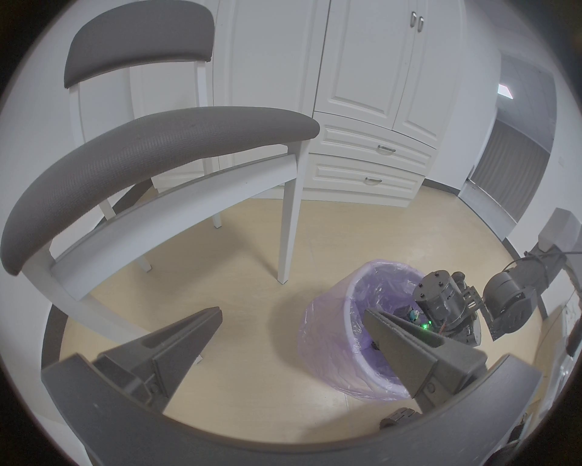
Please identify which of the spot at pixel x=318, y=198 and the spot at pixel x=330, y=102 is nearest the camera. Answer: the spot at pixel x=330, y=102
What's the depth to the spot at pixel x=337, y=201? [cm] Answer: 89 centimetres
Need to know the nearer one: the spot at pixel x=246, y=121 or the spot at pixel x=150, y=285. Answer: the spot at pixel x=246, y=121
What's the distance to the spot at pixel x=273, y=255 from the camera position? [cm] Answer: 56 centimetres
What distance is the spot at pixel x=169, y=172 from the camera at? [cm] Answer: 64 centimetres
Taking depth into account, what's the distance between the spot at pixel x=273, y=255 and the spot at pixel x=330, y=102? [cm] Answer: 65 centimetres
How far are the spot at pixel x=246, y=121 and the spot at pixel x=318, y=198 from each other? [cm] Answer: 78 centimetres
